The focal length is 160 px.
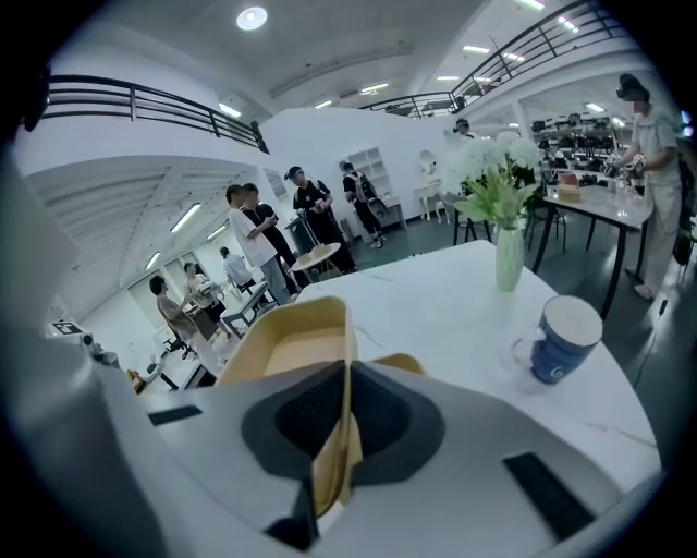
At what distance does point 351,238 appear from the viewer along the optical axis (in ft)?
11.915

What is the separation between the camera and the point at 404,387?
0.069 meters

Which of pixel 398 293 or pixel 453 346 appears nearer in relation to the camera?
pixel 453 346

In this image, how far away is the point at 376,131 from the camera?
2703 mm

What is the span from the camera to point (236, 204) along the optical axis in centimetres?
153.2

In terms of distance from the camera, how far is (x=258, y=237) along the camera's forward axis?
162.5 centimetres

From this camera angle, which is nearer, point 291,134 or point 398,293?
point 398,293

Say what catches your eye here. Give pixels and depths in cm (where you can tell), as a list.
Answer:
- tabletop [436, 311]: 30.8 cm
- blue mug [561, 340]

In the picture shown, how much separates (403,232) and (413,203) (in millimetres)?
840

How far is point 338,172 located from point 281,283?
8.934 ft

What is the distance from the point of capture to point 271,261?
1736 millimetres

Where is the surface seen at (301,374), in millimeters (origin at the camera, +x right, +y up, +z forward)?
(-29, -55, 85)

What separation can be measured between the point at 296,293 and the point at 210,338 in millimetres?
2359

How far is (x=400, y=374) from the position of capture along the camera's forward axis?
8.3cm

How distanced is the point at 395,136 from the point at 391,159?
531 mm

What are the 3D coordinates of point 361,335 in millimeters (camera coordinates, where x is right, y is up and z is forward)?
(21, -118, 334)

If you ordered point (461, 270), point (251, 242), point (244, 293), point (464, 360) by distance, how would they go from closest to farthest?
point (464, 360), point (461, 270), point (251, 242), point (244, 293)

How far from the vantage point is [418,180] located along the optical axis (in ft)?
10.276
